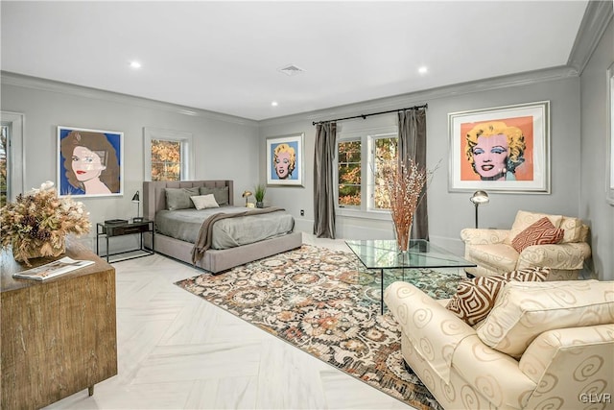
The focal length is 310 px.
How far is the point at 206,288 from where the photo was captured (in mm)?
3434

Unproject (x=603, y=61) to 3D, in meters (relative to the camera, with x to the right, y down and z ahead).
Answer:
(2.63, -1.26, 2.71)

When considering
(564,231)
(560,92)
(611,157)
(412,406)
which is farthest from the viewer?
(560,92)

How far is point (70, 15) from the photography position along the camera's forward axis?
2.59 meters

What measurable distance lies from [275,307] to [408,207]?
1.60 metres

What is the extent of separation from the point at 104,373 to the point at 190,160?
4.79 metres

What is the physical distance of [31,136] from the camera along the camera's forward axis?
415cm

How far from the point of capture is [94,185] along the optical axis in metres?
4.73

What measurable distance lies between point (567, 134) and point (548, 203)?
88cm

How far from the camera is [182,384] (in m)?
1.87

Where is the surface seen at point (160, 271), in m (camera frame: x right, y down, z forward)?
(-1.95, 0.88, 4.09)

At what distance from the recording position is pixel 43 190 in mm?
1919

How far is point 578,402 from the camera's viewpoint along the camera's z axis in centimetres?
108

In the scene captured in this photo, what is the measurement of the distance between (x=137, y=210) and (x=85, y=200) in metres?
0.77

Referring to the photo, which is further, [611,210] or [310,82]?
[310,82]

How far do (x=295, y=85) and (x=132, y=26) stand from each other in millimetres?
2283

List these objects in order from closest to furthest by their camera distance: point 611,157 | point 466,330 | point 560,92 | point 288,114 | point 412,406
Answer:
point 466,330 < point 412,406 < point 611,157 < point 560,92 < point 288,114

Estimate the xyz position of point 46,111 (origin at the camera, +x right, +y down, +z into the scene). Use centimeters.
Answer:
(-362, -129, 427)

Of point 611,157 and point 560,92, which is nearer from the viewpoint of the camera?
point 611,157

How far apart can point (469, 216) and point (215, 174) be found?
484cm

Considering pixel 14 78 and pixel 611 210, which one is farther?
pixel 14 78

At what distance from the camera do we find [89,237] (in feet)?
15.5

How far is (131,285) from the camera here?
11.7 feet
